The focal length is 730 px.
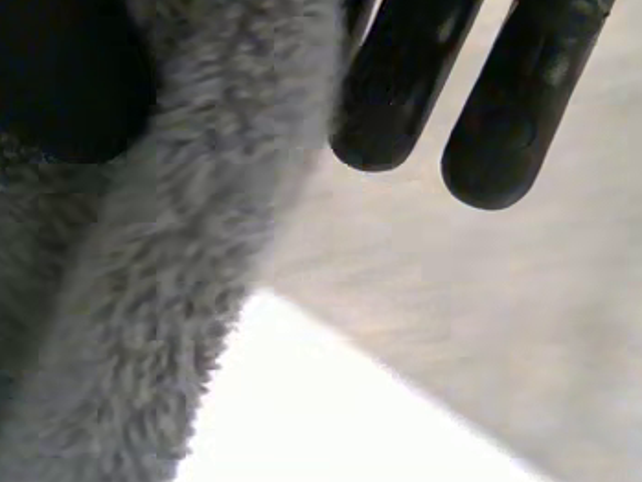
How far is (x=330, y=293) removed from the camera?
0.612 m

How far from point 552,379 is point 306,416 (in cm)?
19.4

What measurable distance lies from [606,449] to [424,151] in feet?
0.801

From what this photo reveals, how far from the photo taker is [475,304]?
1.792ft

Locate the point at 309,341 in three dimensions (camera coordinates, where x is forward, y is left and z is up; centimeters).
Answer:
(55.5, 0.9, -7.5)

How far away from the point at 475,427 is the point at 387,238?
15.5 cm

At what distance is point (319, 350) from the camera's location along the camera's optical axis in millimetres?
545

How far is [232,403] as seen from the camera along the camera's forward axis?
0.386 metres

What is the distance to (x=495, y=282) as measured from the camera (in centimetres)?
53.9

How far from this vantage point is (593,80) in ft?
1.677

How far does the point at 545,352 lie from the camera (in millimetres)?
518

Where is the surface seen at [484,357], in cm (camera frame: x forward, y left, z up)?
(54.0, -11.7, -8.3)

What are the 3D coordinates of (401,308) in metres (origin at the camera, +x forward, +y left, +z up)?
(0.576, -0.062, -0.051)

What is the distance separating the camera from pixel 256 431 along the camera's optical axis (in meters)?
0.370

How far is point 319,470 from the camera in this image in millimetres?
362

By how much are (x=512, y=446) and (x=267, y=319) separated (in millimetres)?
194

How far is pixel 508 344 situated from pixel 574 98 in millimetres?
180

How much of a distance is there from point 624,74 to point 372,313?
25.4cm
